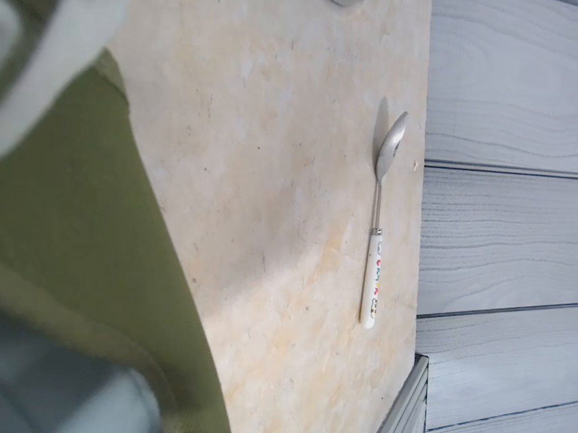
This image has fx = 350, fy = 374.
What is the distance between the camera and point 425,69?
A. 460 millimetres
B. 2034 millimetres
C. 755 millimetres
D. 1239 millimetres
A.
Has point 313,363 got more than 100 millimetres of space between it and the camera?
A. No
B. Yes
B.
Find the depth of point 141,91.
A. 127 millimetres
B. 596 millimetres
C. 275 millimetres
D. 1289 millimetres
A.
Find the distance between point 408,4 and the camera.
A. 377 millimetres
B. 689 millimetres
A.
